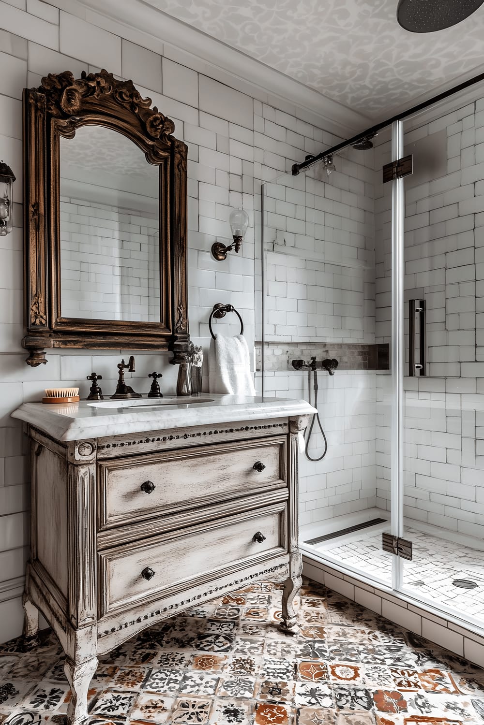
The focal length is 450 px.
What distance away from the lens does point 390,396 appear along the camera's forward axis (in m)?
1.95

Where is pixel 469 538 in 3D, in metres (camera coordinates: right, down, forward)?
(0.87, 0.67, 1.71)

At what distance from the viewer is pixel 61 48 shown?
1.81m

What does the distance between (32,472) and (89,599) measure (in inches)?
24.7

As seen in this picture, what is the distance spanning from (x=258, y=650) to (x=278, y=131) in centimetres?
260

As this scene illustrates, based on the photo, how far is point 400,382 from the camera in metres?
1.91

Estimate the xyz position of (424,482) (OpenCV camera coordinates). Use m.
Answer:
(0.75, 0.49, 1.83)

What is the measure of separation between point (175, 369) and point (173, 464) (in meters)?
0.78

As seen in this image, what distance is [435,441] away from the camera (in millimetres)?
1804

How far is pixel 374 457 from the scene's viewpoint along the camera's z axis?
203 cm

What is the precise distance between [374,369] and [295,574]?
0.93 m

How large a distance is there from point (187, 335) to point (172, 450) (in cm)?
81

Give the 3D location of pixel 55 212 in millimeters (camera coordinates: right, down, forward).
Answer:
(-733, -588, 1749)

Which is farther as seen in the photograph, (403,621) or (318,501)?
(318,501)

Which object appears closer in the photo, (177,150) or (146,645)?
(146,645)

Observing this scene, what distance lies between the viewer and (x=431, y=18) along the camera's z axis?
1935mm

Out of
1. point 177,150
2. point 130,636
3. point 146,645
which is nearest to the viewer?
point 130,636

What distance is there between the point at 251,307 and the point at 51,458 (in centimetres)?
139

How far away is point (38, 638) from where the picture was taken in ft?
5.46

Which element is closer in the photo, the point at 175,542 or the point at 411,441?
the point at 175,542

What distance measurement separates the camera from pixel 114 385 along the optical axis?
193cm

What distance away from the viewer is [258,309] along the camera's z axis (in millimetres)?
2500

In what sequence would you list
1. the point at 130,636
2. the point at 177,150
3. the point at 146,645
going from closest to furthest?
the point at 130,636
the point at 146,645
the point at 177,150
